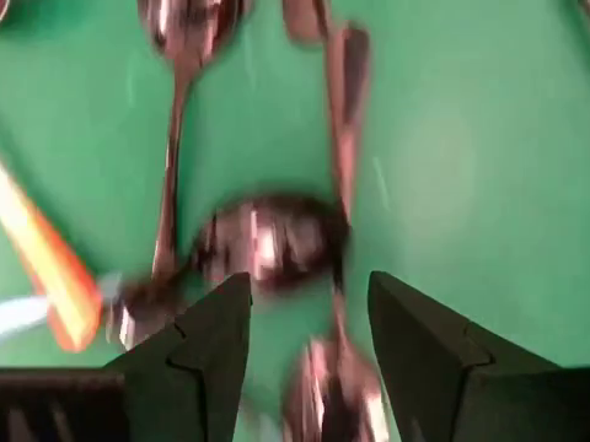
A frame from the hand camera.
Which direction in the image should the orange handle @ 23,233 move to be in line with the gripper? Choose right or left.
A) left B) right
B)
Quick one: in the image, is the orange handle @ 23,233 right of the shiny bowl @ 269,240 or left of it?
A) right B) left
B)
